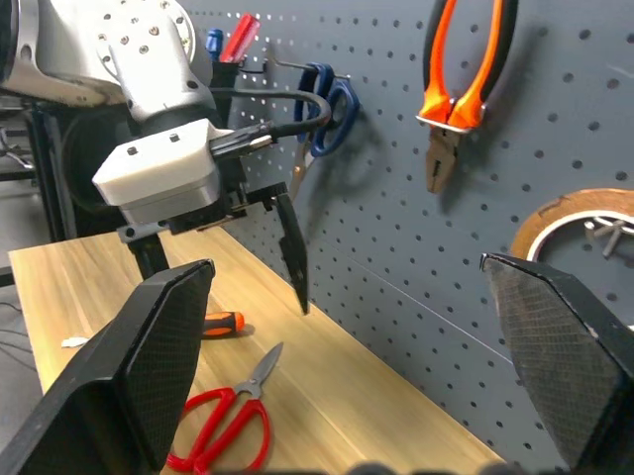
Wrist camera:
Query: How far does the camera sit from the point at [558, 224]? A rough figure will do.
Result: 10 in
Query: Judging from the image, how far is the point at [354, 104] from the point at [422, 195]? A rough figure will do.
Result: 4 in
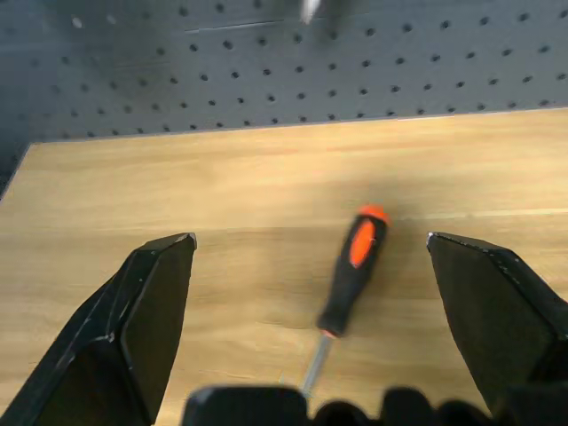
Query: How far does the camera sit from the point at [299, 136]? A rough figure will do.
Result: 12 in
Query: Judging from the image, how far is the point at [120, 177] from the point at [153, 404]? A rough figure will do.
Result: 11 in
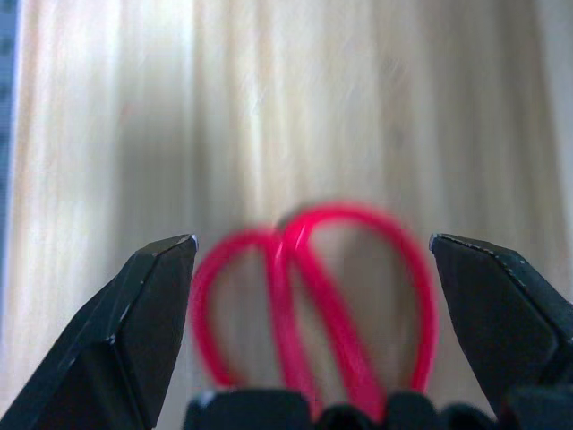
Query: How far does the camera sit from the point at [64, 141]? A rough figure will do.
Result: 7 in
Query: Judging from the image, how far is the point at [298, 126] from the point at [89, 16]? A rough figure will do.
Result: 5 in
